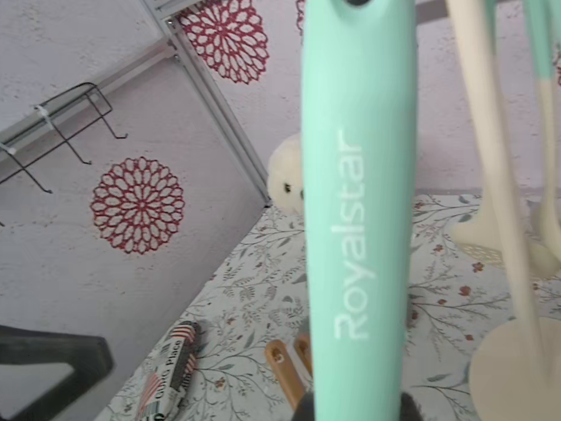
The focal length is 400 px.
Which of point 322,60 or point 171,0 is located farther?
point 171,0

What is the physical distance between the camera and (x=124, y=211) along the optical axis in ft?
2.61

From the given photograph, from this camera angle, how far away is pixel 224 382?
60.6 centimetres

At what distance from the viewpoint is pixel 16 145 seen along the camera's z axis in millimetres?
659

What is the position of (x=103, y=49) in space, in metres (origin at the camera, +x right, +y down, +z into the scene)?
(-0.300, -0.268, 0.760)

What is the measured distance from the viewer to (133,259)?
81.1cm

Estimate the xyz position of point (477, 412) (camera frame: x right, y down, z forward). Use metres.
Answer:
(0.202, 0.192, 0.379)

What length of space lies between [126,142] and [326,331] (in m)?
0.79

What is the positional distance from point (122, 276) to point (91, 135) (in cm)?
24.1

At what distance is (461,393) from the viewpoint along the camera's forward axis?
40.5 centimetres

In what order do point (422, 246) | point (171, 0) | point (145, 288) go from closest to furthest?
point (422, 246) < point (171, 0) < point (145, 288)

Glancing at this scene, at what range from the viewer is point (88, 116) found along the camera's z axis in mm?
726

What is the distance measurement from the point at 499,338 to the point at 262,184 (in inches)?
26.15

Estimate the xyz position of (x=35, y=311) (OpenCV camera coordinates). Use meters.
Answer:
(-0.371, 0.144, 0.712)

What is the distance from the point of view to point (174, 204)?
863mm

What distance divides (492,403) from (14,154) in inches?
27.95

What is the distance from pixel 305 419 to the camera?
86 mm

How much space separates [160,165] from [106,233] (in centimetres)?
15.2

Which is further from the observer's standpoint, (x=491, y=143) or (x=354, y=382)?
(x=491, y=143)

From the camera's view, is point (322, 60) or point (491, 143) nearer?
point (322, 60)

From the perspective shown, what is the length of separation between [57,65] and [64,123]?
92 millimetres

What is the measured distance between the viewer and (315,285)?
6.6 centimetres

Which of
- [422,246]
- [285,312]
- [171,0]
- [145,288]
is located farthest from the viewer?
[145,288]
